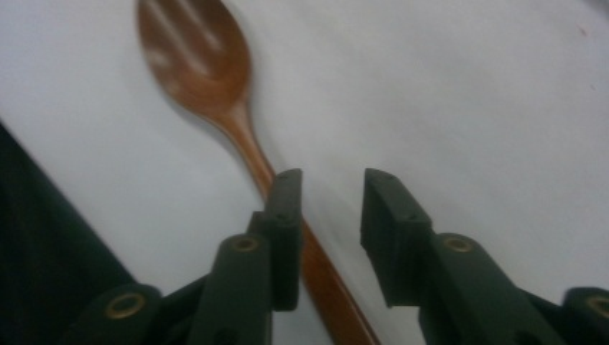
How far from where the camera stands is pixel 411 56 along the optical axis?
145 millimetres

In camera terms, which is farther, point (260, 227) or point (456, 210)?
point (456, 210)

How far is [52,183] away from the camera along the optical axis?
0.138 metres

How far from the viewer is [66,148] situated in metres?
0.140

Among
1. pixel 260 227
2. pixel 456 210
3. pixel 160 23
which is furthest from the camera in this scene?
pixel 456 210

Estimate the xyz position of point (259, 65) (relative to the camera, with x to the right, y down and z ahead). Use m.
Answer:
(-0.021, -0.050, 0.145)

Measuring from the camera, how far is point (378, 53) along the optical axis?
0.476 feet

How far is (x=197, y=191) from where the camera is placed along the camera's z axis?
137 millimetres

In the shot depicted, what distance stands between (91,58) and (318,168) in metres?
0.119

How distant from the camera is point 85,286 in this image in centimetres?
13.1

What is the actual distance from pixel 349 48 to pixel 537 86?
88 millimetres

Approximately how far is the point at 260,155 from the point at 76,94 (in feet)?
0.301

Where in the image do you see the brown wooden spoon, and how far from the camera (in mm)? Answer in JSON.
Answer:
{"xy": [216, 86], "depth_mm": 114}

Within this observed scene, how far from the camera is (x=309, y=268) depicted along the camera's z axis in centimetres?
9.8

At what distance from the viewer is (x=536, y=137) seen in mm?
139

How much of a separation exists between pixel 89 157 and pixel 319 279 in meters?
0.117

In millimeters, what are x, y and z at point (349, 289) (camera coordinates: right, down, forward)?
(19, 49, 130)

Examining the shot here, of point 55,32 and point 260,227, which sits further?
point 55,32
